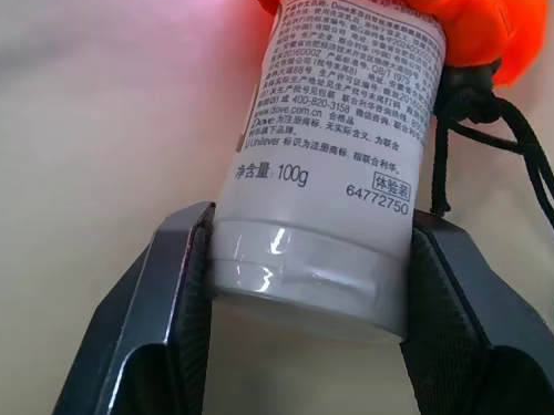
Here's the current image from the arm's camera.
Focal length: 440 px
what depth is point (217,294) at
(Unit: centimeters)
The depth is 7.8 centimeters.
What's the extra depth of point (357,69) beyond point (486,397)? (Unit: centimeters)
I'd say 2.6 centimeters.
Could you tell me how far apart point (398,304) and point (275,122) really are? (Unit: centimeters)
Roughly 4.1 centimeters in a straight line.
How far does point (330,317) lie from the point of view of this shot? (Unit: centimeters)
Around 7.3 centimeters.
